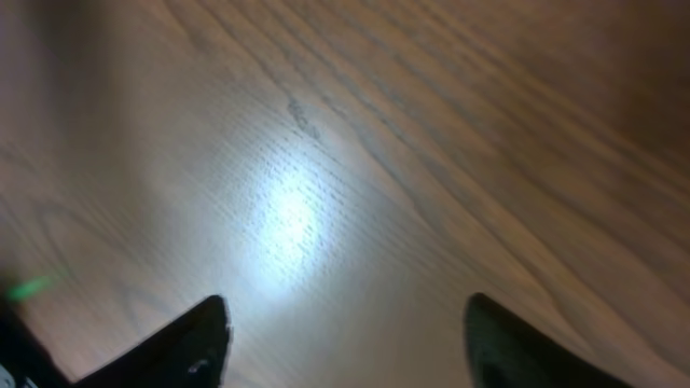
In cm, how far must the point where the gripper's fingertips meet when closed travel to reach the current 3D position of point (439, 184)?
11.2

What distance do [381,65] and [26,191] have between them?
13.48 inches

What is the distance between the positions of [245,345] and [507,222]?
206mm

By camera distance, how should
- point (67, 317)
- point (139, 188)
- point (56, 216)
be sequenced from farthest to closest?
point (67, 317) → point (56, 216) → point (139, 188)

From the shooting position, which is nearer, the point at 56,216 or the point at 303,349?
the point at 303,349

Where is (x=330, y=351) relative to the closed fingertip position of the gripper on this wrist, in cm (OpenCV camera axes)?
(-0.7, 7.4, 14.3)

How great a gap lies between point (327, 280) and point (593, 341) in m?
0.147

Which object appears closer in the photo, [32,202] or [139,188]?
[139,188]

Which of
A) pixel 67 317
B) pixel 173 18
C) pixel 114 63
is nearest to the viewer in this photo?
pixel 173 18

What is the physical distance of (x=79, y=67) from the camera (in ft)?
0.840

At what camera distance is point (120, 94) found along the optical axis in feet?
0.814

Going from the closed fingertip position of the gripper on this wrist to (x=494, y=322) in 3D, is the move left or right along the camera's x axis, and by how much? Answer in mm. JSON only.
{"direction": "right", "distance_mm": 34}

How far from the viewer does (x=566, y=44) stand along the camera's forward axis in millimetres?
152

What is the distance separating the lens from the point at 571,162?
0.532 ft

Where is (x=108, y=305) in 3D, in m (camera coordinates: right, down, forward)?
(-0.211, 0.103, 0.314)

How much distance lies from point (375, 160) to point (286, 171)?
0.189 feet

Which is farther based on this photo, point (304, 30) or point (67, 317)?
point (67, 317)

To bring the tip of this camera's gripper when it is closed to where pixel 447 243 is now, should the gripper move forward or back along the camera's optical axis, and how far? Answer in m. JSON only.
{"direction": "forward", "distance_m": 0.097}

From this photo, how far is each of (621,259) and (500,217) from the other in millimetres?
57

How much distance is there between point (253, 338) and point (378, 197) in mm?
150

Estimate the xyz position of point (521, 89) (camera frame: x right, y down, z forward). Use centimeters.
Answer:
(8.4, -4.8, 16.2)

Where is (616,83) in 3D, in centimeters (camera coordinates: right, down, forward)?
(11.8, -4.7, 14.9)

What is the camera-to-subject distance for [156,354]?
0.205 ft

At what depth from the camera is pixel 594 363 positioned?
18.0cm

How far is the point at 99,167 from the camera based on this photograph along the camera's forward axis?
274mm

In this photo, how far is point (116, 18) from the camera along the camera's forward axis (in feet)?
0.765

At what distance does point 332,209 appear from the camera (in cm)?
21.1
